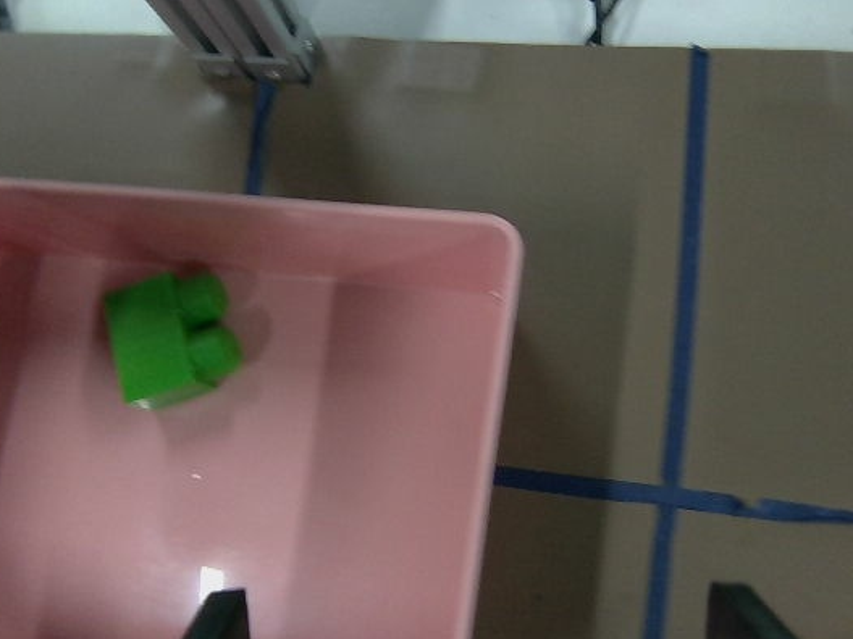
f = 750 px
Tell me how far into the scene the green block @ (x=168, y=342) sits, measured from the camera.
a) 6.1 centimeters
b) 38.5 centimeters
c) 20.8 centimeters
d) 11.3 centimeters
b)

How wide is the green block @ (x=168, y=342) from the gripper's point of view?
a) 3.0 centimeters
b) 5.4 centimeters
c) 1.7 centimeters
b)

